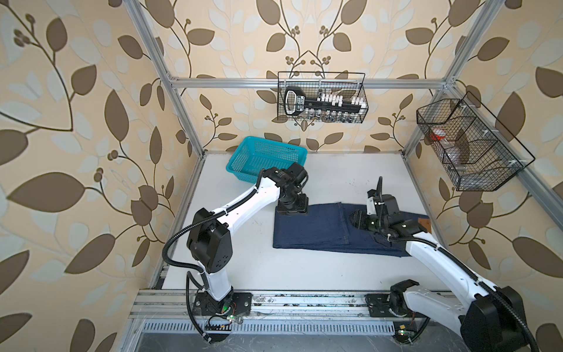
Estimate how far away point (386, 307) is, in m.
0.746
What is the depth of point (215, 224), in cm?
49.1
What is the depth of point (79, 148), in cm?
56.5
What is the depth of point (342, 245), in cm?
87.5
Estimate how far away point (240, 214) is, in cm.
49.5
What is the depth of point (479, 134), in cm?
74.8
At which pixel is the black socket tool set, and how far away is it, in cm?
(322, 106), 86.0 cm
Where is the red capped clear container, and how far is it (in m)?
(438, 134), 0.825 m
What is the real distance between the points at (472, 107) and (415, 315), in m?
0.775
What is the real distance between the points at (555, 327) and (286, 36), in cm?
118.2
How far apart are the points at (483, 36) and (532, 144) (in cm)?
44.6
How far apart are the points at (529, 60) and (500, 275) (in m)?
0.668
